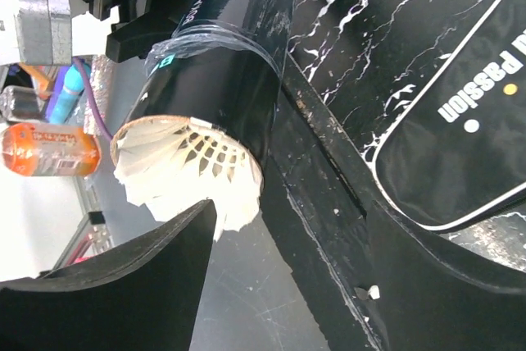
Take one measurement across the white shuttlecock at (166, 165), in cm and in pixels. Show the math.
Real size ≈ 6.4 cm
Opposite edges: (110, 146), (259, 197)
Size in the image = √((259 - 110)² + (197 - 146)²) = 157 px
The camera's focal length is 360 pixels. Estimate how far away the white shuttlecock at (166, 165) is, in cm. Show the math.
Distance from the camera = focal length × real size / size in the image = 360 × 6.4 / 157 = 14.7 cm
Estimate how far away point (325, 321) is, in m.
0.39
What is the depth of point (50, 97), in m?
0.85
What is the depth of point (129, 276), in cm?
7.3
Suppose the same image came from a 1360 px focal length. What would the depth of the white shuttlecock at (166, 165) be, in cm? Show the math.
Distance from the camera = focal length × real size / size in the image = 1360 × 6.4 / 157 = 55.4 cm
